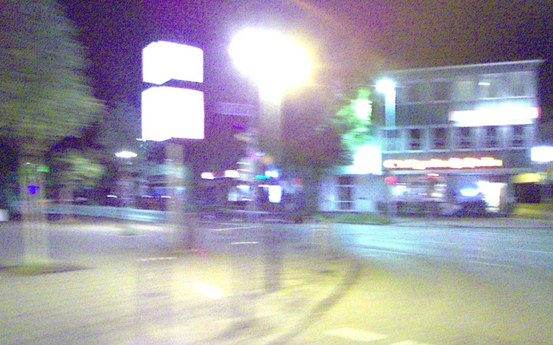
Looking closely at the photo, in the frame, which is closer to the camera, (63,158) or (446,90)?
(63,158)

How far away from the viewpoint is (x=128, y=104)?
17.9 m

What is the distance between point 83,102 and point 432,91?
99.2 feet

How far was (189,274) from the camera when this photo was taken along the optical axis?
8.25 metres

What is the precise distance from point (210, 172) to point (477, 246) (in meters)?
39.4

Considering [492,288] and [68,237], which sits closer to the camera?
[492,288]

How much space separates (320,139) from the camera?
31517 mm

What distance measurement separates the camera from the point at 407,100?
35410 millimetres

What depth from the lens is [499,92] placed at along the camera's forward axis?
1377 inches

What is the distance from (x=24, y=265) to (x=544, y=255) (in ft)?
42.3

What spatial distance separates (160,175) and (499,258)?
54.1 m

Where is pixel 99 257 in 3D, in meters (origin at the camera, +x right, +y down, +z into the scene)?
(-4.00, 1.85, 10.28)

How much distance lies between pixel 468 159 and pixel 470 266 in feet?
80.6

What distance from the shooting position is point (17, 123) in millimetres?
7895

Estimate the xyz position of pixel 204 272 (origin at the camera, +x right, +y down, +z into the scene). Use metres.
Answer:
(-1.33, 1.78, 8.59)

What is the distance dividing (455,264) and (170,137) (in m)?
7.37

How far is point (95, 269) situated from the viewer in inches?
339

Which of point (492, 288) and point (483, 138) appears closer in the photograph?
point (492, 288)

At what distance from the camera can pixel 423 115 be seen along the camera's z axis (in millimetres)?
35282

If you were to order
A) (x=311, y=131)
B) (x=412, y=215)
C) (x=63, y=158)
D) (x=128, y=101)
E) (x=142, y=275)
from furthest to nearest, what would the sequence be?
1. (x=412, y=215)
2. (x=311, y=131)
3. (x=63, y=158)
4. (x=128, y=101)
5. (x=142, y=275)

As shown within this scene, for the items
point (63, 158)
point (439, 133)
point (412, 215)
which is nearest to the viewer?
point (63, 158)

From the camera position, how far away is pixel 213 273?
27.8 ft

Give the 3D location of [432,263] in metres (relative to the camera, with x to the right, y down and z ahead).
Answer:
(3.63, 2.08, 11.68)
